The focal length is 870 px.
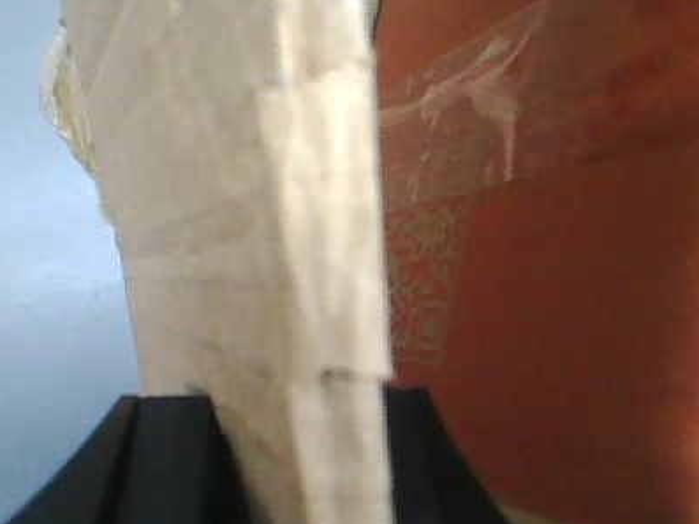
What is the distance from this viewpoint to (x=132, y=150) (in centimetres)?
14.4

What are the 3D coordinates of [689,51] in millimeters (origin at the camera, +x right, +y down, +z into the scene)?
(55, -35, 148)

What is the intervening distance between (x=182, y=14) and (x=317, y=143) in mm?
33

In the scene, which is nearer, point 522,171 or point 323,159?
point 323,159

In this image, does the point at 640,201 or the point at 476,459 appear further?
the point at 476,459

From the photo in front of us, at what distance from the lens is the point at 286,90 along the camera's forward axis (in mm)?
75

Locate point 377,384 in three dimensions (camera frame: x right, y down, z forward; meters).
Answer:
(0.002, 0.010, 0.076)

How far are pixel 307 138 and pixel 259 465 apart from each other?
0.111 ft

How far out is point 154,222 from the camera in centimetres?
14.0

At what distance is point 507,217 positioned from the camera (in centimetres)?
19.2

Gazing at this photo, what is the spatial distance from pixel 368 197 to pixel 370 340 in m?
0.012

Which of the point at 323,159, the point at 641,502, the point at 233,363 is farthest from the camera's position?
the point at 641,502

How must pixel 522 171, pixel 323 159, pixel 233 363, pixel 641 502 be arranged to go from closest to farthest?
pixel 323 159
pixel 233 363
pixel 641 502
pixel 522 171

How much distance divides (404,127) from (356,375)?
0.598 ft

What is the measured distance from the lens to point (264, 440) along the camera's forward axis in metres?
0.085

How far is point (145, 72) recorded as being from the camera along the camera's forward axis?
122 millimetres

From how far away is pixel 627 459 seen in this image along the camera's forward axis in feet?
0.496

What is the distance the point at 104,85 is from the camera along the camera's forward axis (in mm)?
158

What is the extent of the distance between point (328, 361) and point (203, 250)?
0.123ft

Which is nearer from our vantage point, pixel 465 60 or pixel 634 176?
pixel 634 176

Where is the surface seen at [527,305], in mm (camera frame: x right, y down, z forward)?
(35, 8, 179)

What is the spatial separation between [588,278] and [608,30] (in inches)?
1.90

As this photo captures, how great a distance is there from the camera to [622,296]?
0.154 m
